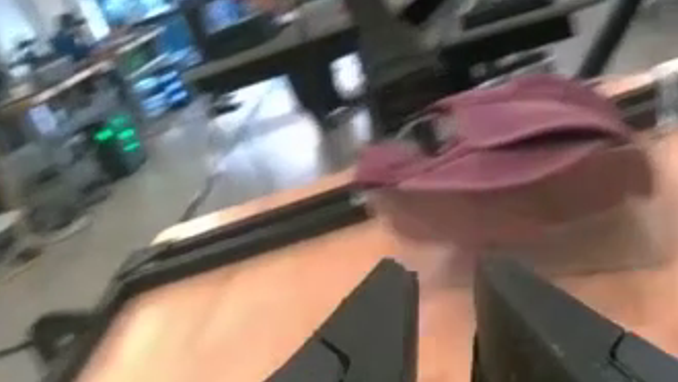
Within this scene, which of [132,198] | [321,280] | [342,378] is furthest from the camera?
[132,198]

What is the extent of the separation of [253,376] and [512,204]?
9.67 inches

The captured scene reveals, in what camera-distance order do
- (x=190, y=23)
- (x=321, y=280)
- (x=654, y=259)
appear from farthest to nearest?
(x=190, y=23), (x=321, y=280), (x=654, y=259)

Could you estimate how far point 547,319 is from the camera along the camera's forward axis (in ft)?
0.26

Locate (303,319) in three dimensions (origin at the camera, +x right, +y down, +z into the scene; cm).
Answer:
(-3.0, 11.1, 58.9)

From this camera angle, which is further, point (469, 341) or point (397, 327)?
point (469, 341)

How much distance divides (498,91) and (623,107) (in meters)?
0.25

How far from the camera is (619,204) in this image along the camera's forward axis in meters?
0.45

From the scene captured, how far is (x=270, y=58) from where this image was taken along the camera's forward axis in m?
1.24

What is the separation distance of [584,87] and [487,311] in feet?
1.47

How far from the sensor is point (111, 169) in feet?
16.66

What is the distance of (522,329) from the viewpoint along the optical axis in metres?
0.08

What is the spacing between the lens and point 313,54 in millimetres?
1207

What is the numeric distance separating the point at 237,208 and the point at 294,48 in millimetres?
433

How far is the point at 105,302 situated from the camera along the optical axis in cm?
73.7

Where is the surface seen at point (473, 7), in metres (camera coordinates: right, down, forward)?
(0.229, -0.312, 1.102)

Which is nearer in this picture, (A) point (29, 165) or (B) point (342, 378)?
(B) point (342, 378)

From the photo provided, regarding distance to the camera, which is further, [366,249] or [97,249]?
[97,249]

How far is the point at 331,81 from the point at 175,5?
12.64 inches

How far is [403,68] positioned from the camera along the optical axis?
660 millimetres

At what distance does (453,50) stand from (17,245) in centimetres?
403.3

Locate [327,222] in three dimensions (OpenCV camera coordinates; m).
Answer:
(-0.011, 0.034, 0.733)

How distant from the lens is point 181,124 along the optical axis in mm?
5464
